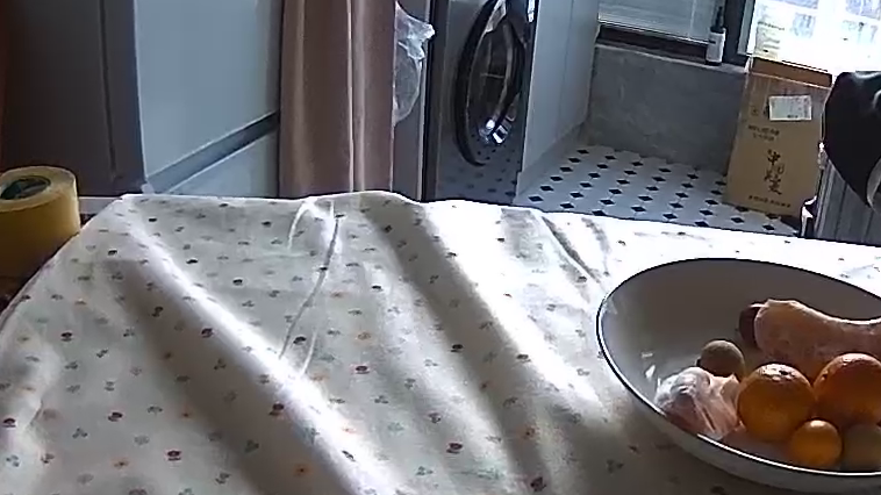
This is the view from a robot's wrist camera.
**Question:** Say the white bowl at pixel (660,313) is blown leftward. Does it drift toward the middle or the edge of the image?
**Answer:** the middle

**Question:** Someone sees this photo reflected in a mirror. Which half, left or right, should they look at to find the yellow tape roll at pixel (21,214)?
**Answer:** right

**Question:** To centre the small orange at pixel (776,397) in the shot, which way should the camera pan, right or left?
**Answer:** right

**Question:** If you read the image row by row starting at the bottom edge, which of the small orange at pixel (776,397) or the yellow tape roll at pixel (21,214) comes up first?
**Answer:** the small orange

**Question:** Should the camera swing left or right to bring the brown round fruit at pixel (815,444) toward the centre of the view?
**Answer:** right

**Question:** If I want to set a napkin beside the yellow tape roll at pixel (21,214) on the side facing the small orange at pixel (776,397), which side of the yellow tape roll at pixel (21,214) is that in the image, right or left?
**Answer:** right

